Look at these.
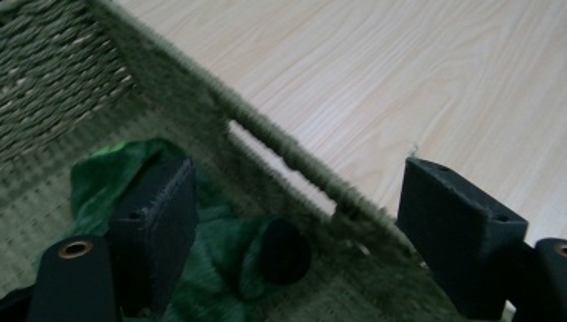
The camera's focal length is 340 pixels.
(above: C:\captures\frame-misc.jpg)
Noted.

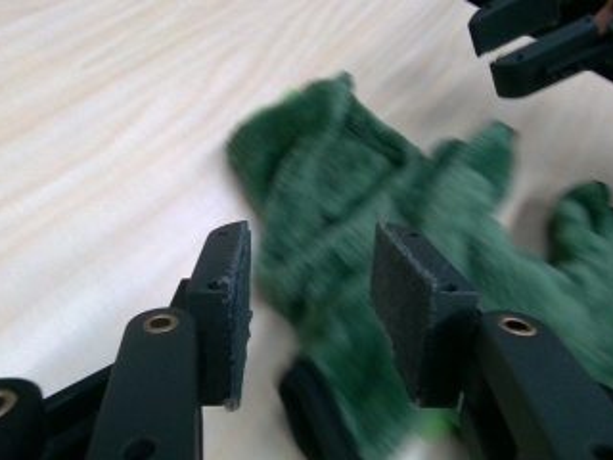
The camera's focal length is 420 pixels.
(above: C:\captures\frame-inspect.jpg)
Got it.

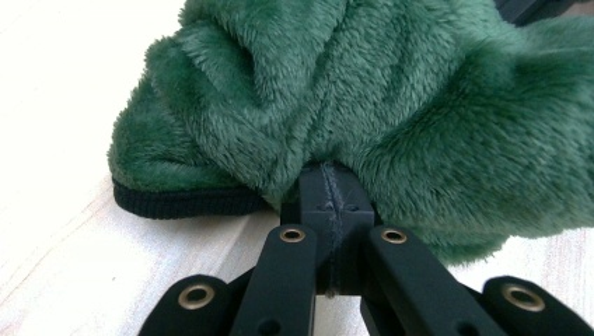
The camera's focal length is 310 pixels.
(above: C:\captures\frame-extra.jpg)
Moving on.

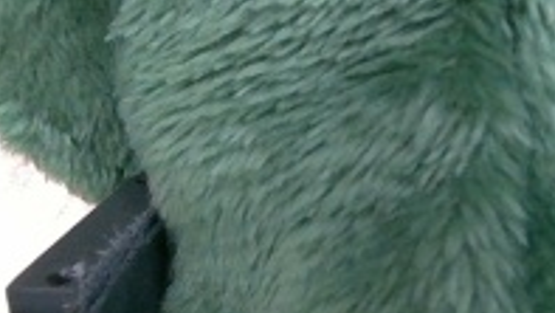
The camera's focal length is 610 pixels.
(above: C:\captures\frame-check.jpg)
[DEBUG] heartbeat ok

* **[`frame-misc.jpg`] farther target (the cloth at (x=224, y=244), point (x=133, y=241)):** cloth at (x=224, y=244)
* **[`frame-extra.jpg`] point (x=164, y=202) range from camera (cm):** 10.2
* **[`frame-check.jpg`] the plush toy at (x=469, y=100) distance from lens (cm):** 6.4
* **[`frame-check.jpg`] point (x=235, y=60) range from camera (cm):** 7.3
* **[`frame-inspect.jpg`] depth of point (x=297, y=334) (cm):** 19.1
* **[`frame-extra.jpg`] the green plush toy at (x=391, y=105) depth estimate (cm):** 8.5
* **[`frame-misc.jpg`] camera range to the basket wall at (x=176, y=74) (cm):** 19.2
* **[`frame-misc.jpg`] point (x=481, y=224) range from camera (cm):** 7.1
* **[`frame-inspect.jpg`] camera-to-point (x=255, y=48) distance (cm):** 29.2
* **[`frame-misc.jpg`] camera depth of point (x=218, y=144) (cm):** 23.6
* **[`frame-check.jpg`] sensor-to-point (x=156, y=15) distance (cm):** 7.8
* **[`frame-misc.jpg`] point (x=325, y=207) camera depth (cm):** 26.3
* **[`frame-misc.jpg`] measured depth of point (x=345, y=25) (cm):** 37.1
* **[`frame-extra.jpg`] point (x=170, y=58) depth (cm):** 9.2
